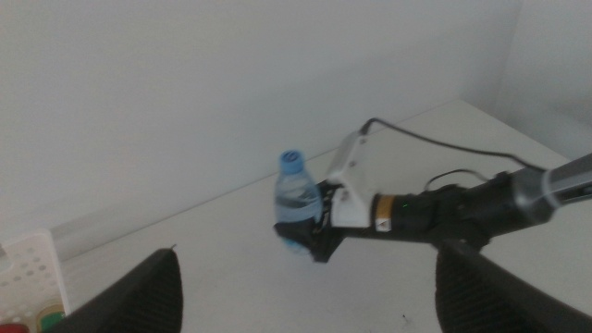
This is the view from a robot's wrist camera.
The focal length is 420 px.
the bottle at (299,200) forward distance from tips along the approach axis (metres): 0.360
